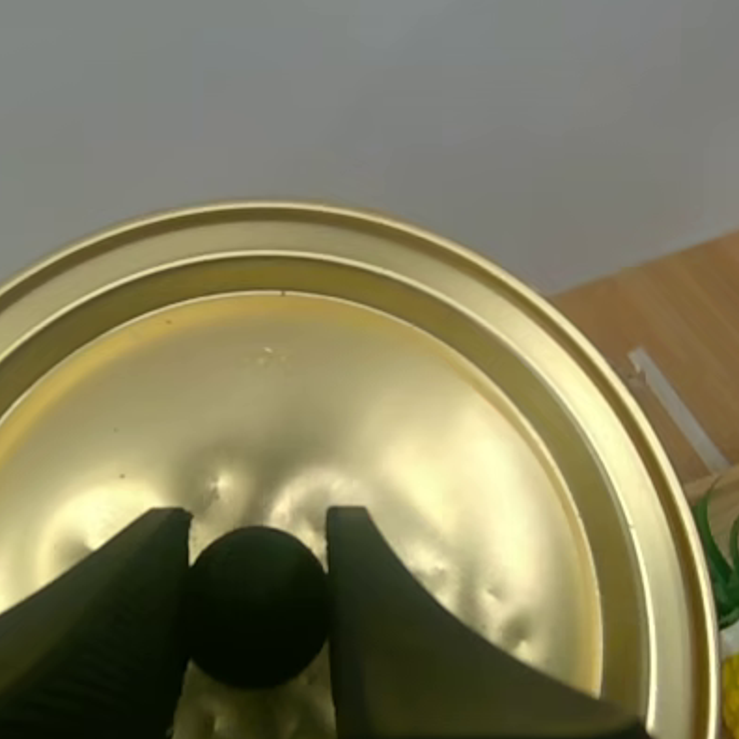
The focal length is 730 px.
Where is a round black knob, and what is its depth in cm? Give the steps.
Location: (258, 585)
Opposite edges: (257, 527), (257, 687)
Apparent size = 687 - 527 = 160 px
True size: about 2.5 cm
Depth = focal length * true size / apparent size = 730 * 2.5 / 160 = 11.4 cm
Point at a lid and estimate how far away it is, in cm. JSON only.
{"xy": [241, 364], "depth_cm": 14.9}
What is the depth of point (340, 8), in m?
0.26
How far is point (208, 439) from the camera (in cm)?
14.5
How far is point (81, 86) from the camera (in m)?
0.25
